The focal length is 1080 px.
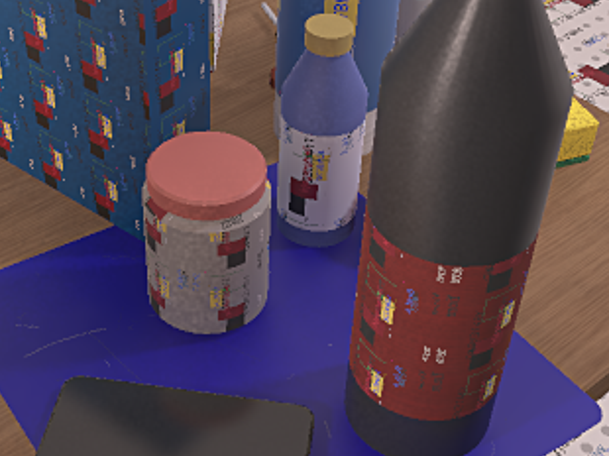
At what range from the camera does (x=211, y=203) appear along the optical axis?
61.6 centimetres

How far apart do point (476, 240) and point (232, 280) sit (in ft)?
0.639

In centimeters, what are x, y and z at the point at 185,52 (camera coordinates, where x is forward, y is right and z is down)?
(67.4, -7.4, -11.0)

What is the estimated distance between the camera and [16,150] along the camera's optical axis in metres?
0.795

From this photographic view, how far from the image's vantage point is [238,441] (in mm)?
615

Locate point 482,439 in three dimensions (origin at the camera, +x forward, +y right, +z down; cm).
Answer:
(63.5, 10.4, 12.4)

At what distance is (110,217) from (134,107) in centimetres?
11.2

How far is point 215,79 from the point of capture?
2.989 ft

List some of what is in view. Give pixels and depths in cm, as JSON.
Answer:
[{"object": "bottle", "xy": [321, 136], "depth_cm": 69.4}]

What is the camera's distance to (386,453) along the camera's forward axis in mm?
621

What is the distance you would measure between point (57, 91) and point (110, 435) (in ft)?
0.796

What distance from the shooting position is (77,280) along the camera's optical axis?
720mm

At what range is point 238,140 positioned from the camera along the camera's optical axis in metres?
0.661

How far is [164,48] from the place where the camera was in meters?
0.654

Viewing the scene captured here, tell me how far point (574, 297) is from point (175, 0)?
328mm
